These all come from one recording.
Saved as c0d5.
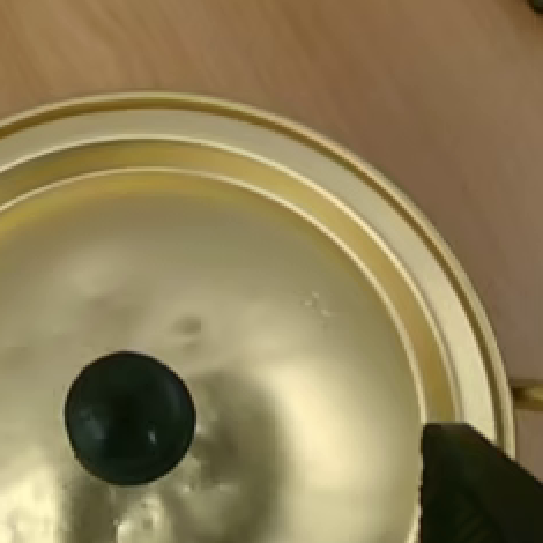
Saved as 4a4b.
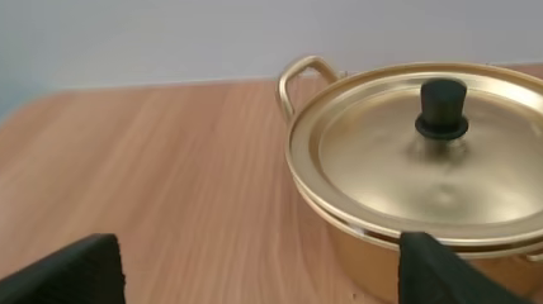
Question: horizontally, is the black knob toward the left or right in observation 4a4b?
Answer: Right.

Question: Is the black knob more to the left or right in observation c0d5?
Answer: Left.

